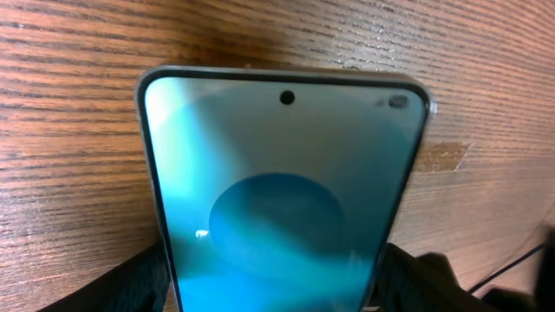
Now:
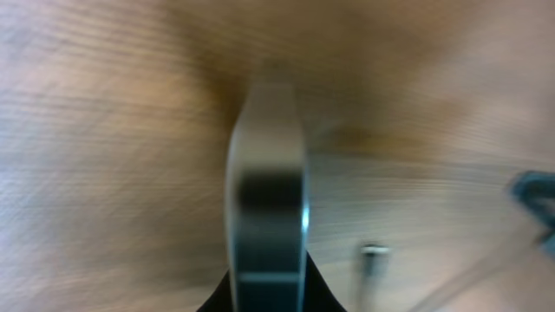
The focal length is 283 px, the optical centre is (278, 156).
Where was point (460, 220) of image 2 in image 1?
[490, 221]
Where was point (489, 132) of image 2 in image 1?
[526, 129]
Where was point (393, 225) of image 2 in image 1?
[419, 237]
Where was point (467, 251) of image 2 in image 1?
[498, 249]
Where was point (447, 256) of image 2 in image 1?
[477, 257]
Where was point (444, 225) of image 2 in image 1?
[474, 229]
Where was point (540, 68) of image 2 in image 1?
out of view
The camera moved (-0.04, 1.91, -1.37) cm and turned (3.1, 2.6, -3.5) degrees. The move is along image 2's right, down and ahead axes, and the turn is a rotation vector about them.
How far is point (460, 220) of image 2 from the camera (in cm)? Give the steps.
Match in image 1: (490, 221)
Lens distortion: small
With the camera's turn undone = (490, 221) rotated by (-3.1, -2.6, 3.5) degrees = (469, 247)
Disparity in y = 247 - 220 = 27 px
Pixels from centre = 247 - 156 = 91 px
Depth = (focal length · move down - pixels from centre · move ahead) / disparity = (283 · 1.91 - 91 · (-1.37)) / 27 = (540.53 - (-124.67)) / 27 = 665.2 / 27 = 24.6 cm
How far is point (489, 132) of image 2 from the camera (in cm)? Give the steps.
Match in image 1: (526, 129)
Lens distortion: small
With the camera's turn undone = (526, 129) rotated by (-3.1, -2.6, 3.5) degrees = (504, 159)
Disparity in y = 159 - 132 = 27 px
Pixels from centre = 159 - 156 = 3 px
Depth = (focal length · move down - pixels from centre · move ahead) / disparity = (283 · 1.91 - 3 · (-1.37)) / 27 = (540.53 - (-4.11)) / 27 = 544.64 / 27 = 20.2 cm
